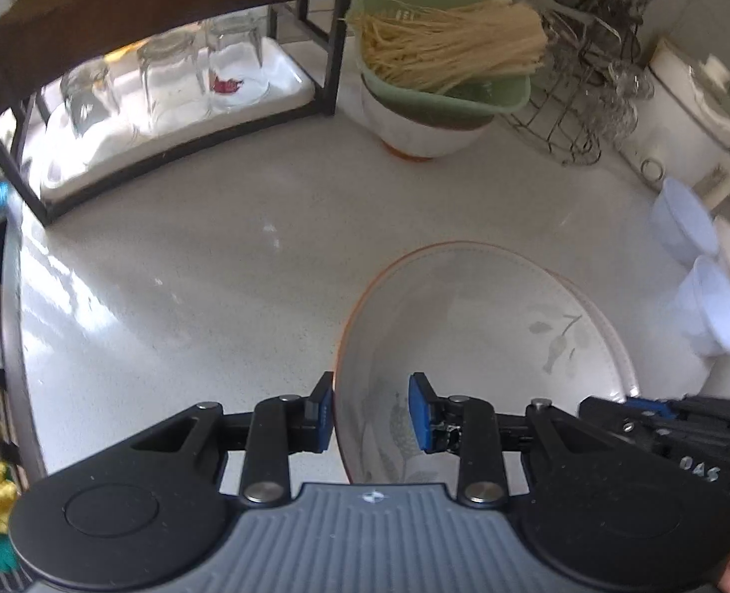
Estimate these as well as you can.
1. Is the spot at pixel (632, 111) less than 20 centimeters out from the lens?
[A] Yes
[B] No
[B]
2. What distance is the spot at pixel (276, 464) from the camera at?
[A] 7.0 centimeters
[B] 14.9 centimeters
[A]
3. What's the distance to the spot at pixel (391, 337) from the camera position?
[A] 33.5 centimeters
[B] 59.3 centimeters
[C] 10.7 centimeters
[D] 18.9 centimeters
[D]
